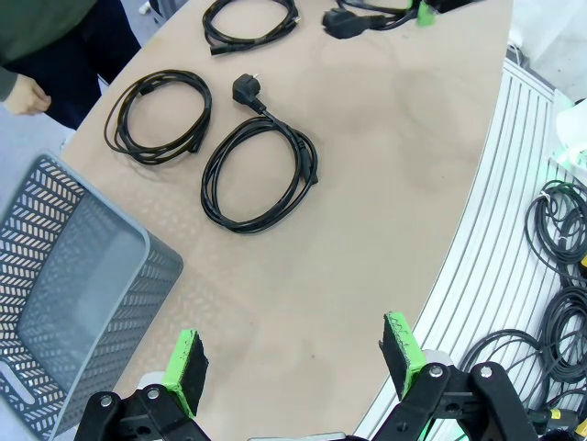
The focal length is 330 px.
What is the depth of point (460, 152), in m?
0.446
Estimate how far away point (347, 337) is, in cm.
39.2
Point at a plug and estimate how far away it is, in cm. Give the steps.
Pixel: (245, 87)
Opposite edges: (233, 99), (259, 92)
Size in the image = √((259 − 233)² + (99 − 92)²) = 27 px
True size ≈ 3.8 cm
Distance = focal length × true size ÷ size in the image = 330 × 3.8 ÷ 27 = 46.4 cm
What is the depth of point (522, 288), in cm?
54.1
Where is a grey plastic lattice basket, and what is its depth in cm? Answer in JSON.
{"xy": [86, 276], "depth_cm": 40.6}
